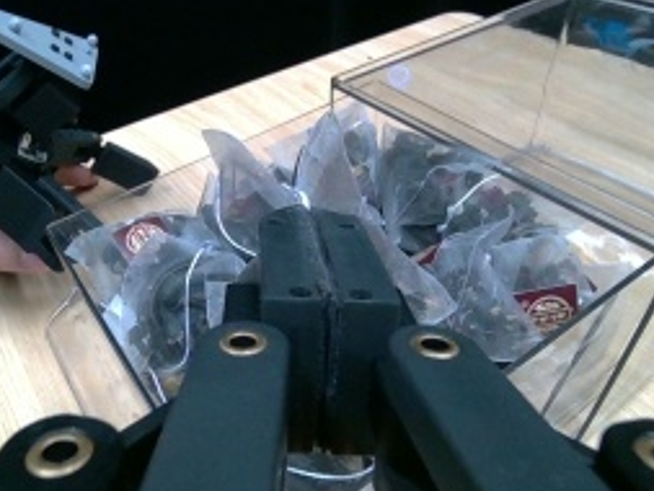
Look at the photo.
**Which is the far one, the surface at (x=598, y=430) or the surface at (x=593, y=120)?**
The surface at (x=593, y=120) is more distant.

**Estimate the real-world distance between the surface at (x=598, y=430) and the surface at (x=593, y=120).**
Close to 212 millimeters.

**Now find how far the surface at (x=1, y=32) is from the surface at (x=425, y=376).**
I get 248 millimeters.

**If you stretched a string from the surface at (x=347, y=117) straight to the surface at (x=601, y=65), how long would it be?**
Close to 202 millimeters.

**If I'm looking through this camera, how far away is the surface at (x=1, y=32)?**
It's about 229 millimeters away.

**In this picture, how far from the camera is the surface at (x=347, y=117)?**
Depth: 242 millimeters.

**Who's farther from the camera here, the surface at (x=417, y=120) or the surface at (x=425, y=376)?**
The surface at (x=417, y=120) is farther.

**For this image, determine the depth of the surface at (x=601, y=65).**
Its depth is about 359 millimeters.

